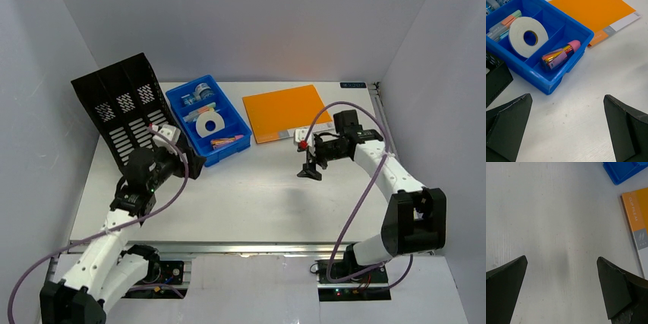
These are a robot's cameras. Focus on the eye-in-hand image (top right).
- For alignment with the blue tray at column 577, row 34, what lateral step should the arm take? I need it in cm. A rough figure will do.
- right: 2 centimetres
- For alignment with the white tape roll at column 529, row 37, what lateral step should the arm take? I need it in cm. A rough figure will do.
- left: 13 centimetres
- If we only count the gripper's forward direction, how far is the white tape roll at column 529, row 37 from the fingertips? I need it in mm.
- about 278 millimetres
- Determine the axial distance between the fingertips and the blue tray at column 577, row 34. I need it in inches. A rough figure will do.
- about 10 inches
